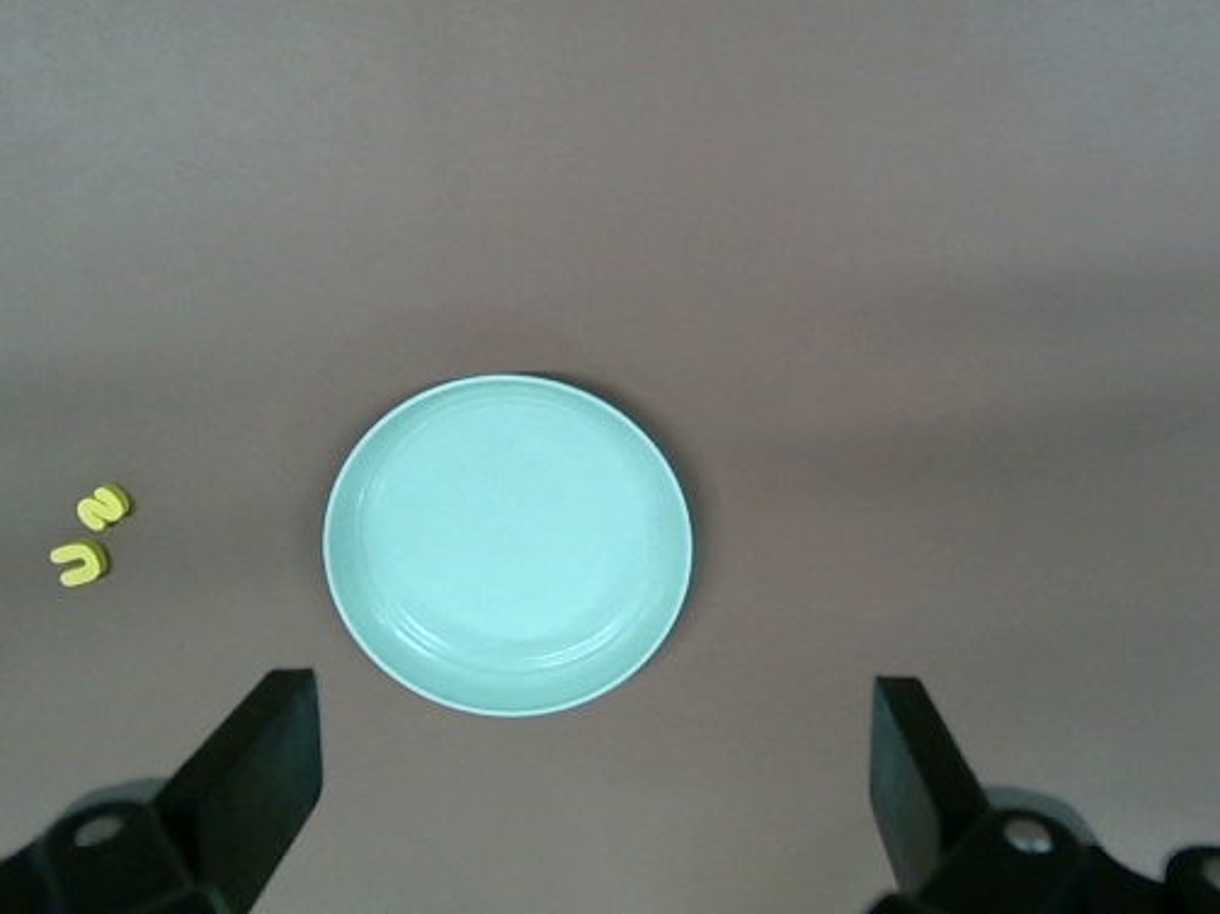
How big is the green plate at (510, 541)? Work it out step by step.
True span ≈ 20.1 cm
Edge pixels: (323, 546), (694, 546)
Span in pixels = 694 − 323 = 371 px
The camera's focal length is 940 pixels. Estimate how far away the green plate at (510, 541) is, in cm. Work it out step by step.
Distance from the camera = focal length × true span / span in pixels = 940 × 20.1 / 371 = 50.9 cm
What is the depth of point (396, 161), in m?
0.486
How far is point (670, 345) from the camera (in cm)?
51.2
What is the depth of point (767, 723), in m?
0.565
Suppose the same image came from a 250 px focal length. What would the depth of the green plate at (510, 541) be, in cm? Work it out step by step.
Distance from the camera = focal length × true span / span in pixels = 250 × 20.1 / 371 = 13.5 cm
